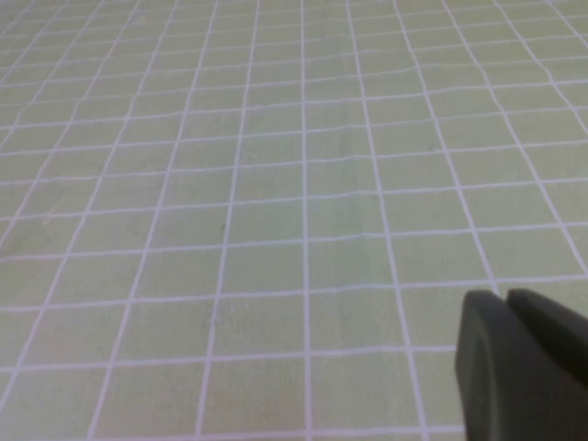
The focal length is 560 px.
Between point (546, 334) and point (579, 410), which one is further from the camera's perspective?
point (546, 334)

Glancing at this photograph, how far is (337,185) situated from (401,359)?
149mm

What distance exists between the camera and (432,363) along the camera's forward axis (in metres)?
0.269

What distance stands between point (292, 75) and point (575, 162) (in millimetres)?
257

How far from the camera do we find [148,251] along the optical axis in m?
0.350

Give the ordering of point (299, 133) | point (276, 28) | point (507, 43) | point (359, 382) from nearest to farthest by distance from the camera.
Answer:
point (359, 382)
point (299, 133)
point (507, 43)
point (276, 28)

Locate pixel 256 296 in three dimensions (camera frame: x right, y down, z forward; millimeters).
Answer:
(-20, 36, 312)

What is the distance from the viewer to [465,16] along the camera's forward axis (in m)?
0.583

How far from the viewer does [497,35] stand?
54.1 centimetres

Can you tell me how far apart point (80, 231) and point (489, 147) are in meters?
0.289

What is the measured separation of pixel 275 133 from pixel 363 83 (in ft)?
0.348

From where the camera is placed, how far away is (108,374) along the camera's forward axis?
0.282 meters

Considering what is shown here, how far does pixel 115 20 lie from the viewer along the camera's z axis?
0.667 meters

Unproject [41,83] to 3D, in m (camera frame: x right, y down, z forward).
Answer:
(-0.248, -0.148, 0.556)

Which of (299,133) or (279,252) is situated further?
(299,133)

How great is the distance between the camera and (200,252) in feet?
1.129

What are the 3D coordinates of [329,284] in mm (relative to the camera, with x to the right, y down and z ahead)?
(21, 29, 314)

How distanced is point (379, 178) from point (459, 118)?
0.099 m

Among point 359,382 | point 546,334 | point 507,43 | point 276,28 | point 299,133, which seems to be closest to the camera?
point 546,334

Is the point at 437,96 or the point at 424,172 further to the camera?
the point at 437,96

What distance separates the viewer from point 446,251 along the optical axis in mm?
325

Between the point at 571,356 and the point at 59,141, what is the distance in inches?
17.99

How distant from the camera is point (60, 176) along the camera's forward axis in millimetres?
426
